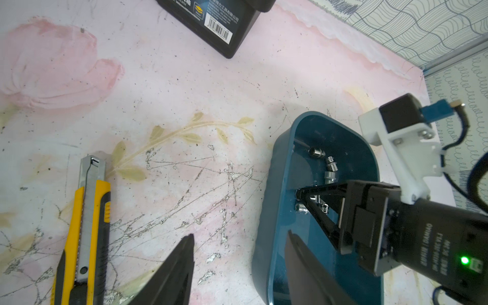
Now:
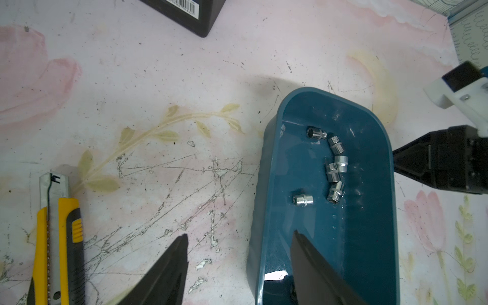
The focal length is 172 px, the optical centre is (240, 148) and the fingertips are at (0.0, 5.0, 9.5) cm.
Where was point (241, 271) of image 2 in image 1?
[245, 269]
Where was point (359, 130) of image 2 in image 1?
[351, 153]
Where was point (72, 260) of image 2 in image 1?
[101, 238]
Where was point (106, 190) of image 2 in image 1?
[134, 179]
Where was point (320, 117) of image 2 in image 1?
[321, 138]
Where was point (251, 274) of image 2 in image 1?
[259, 272]
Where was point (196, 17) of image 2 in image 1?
[227, 42]
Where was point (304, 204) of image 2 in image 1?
[304, 212]
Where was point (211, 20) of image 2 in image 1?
[238, 46]
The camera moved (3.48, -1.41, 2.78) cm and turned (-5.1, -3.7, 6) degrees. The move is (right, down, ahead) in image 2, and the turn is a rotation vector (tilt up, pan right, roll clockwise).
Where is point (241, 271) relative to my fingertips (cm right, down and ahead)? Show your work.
Match in image 1: (245, 269)
Lens distortion: small
With the camera's turn undone = (245, 269) rotated by (5.1, 3.7, -6) degrees = (267, 246)
Shift in x = 267 - 241 = 26 px
Pixels from centre = 267 - 240 = 27 px
Depth = (focal length * move right - pixels from centre * move ahead) / shift = (172 * 3.48 - 27 * 2.78) / 26 = (598.56 - 75.06) / 26 = 523.5 / 26 = 20.1 cm
Right of the camera ≈ 0.1 cm
Down from the camera ≈ 13.5 cm
From the fingertips = (right, down, depth) - fingertips = (0.1, 13.5, 20.1) - (0.0, 5.0, 9.5) = (0.1, 8.5, 10.6) cm
Between the fingers? no
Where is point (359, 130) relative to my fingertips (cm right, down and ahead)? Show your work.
Match in image 1: (351, 153)
Lens distortion: small
With the camera's turn undone = (351, 153) rotated by (5.1, 3.7, -6) degrees = (367, 125)
Shift in x = 367 - 359 = 8 px, too small to triangulate
Estimated depth ≈ 24.6 cm
Right of the camera ≈ 17.0 cm
Down from the camera ≈ -2.4 cm
From the fingertips = (right, down, depth) - fingertips = (17.0, -2.4, 24.6) - (0.0, 5.0, 9.5) = (17.0, -7.4, 15.1) cm
Between the fingers? no
